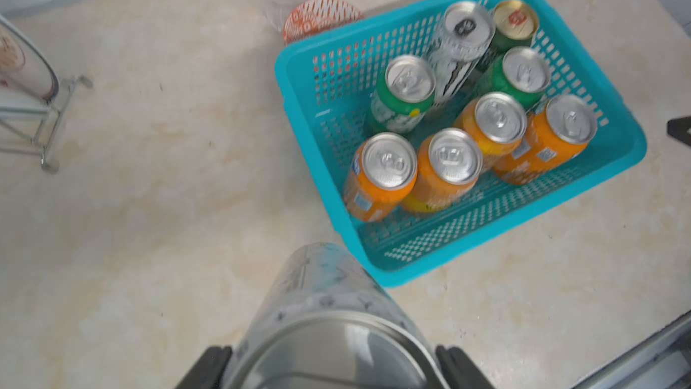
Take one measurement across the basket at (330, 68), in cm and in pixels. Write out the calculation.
True size: about 25.9 cm
Edge pixels: (403, 7), (512, 227)
Size in pixels = sqrt((512 - 403)^2 + (227 - 7)^2) = 246 px
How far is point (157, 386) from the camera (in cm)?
34.7
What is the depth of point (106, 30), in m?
0.488
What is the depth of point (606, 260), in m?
0.422
